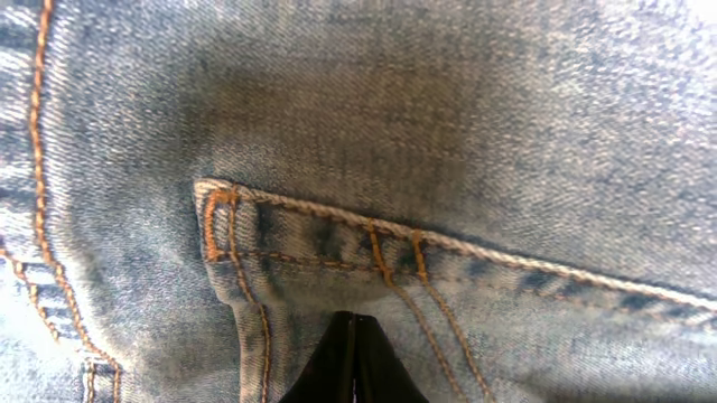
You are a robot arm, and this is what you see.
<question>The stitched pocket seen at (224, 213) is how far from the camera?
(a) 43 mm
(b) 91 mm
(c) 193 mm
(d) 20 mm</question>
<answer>(b)</answer>
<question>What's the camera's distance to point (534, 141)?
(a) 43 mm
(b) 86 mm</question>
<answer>(b)</answer>
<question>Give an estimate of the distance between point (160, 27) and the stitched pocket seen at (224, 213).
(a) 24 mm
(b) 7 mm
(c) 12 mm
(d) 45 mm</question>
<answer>(d)</answer>
